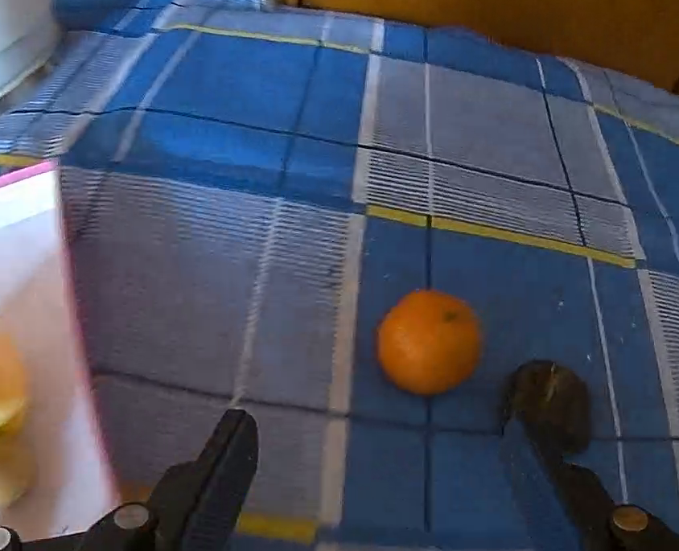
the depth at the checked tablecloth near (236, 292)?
Approx. 8.5 inches
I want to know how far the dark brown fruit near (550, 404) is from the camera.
Approx. 7.1 inches
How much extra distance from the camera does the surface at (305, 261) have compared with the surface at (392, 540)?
Approx. 2.6 inches
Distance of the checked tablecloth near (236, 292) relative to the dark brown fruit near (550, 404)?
Approx. 5.6 inches
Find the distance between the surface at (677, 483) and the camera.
Approx. 7.3 inches
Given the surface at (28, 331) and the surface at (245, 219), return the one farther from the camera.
The surface at (245, 219)
